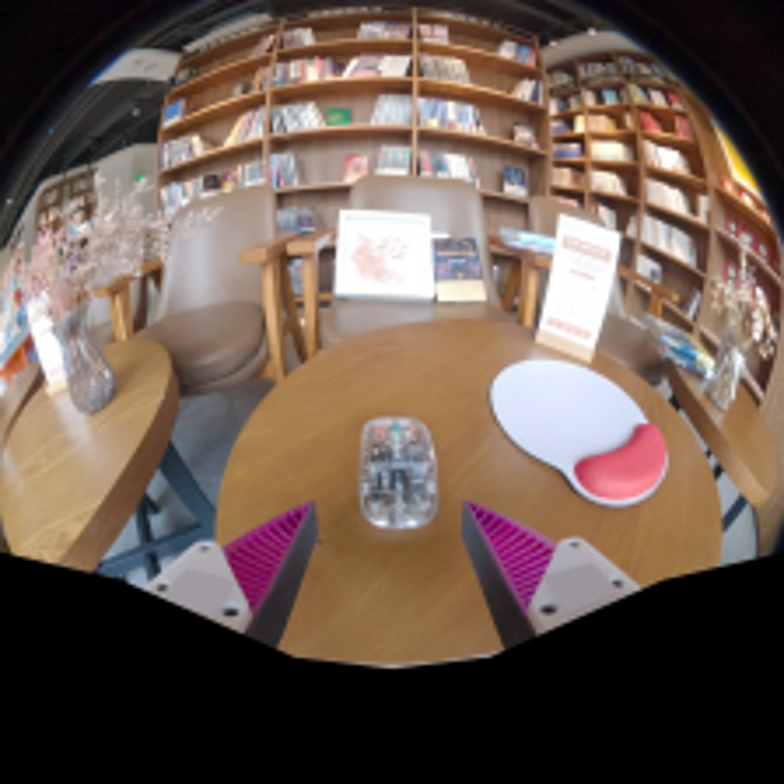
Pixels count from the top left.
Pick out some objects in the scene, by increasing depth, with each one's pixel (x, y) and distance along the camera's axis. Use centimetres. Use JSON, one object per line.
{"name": "white mouse pad", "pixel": [572, 418], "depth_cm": 31.5}
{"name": "white sign stand", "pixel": [582, 271], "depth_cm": 37.9}
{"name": "brown leather chair", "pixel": [621, 337], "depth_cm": 79.0}
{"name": "white framed picture", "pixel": [379, 253], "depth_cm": 87.3}
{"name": "dark book", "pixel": [456, 260], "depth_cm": 88.5}
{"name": "brown leather chair", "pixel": [453, 208], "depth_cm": 89.9}
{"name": "brown leather chair", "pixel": [222, 295], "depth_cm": 90.2}
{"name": "dark book", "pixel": [512, 180], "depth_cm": 156.3}

